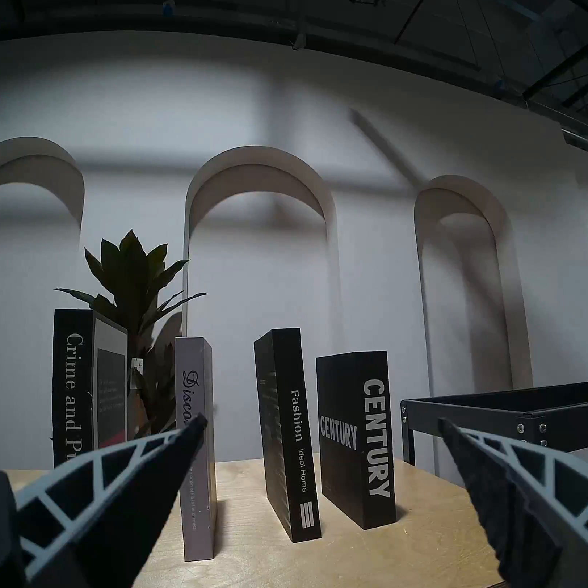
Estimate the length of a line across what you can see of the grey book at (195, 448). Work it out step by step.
Physical size ≈ 23.9 cm
Opposite edges: (192, 337), (199, 560)
Size in pixels = √((199 − 192)² + (560 − 337)²) = 223 px
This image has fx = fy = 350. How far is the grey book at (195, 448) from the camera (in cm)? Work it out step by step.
Depth = focal length × physical size ÷ size in pixels = 350 × 23.9 ÷ 223 = 37.5 cm
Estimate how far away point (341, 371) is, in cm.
46.8
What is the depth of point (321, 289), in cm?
203.7
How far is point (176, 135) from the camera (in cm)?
172.4
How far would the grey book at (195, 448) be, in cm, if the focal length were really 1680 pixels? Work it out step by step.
Depth = focal length × physical size ÷ size in pixels = 1680 × 23.9 ÷ 223 = 180.1 cm
